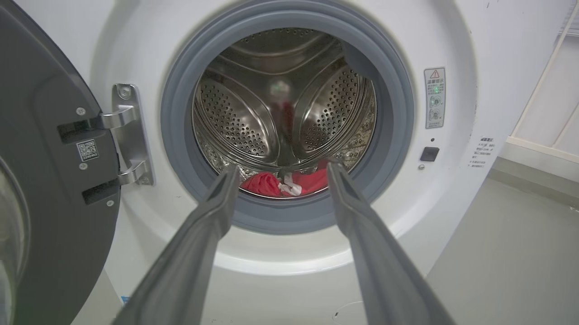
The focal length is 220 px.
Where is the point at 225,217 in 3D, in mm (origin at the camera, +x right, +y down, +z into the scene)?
(-25, 24, 88)

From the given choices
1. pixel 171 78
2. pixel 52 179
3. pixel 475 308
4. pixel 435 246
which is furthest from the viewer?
pixel 475 308

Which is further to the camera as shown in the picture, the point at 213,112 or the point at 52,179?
the point at 213,112

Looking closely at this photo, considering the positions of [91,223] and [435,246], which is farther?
[435,246]

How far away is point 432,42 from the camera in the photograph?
25.6 cm

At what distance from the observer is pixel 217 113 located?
688 mm

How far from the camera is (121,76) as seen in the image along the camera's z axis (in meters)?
0.257

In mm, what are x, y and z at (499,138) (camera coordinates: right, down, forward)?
(294, -25, 300)

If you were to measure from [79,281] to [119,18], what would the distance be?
0.305 m

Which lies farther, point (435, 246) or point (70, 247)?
point (435, 246)

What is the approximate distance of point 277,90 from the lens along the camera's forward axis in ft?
2.110

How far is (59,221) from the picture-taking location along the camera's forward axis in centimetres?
22.1

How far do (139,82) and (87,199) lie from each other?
14.6 cm

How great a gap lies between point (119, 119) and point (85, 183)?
7.7 centimetres

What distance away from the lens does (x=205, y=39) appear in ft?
0.804

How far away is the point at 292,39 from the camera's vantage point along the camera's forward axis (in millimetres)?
573

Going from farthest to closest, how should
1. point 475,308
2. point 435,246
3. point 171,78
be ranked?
point 475,308 → point 435,246 → point 171,78

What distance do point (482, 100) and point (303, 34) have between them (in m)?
0.429

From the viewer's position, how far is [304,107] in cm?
67.9

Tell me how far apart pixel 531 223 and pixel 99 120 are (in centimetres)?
149.7

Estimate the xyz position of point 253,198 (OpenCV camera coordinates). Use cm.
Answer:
(-6.6, 8.2, 43.4)

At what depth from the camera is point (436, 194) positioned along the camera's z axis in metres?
0.346

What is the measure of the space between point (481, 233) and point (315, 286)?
84.4 centimetres
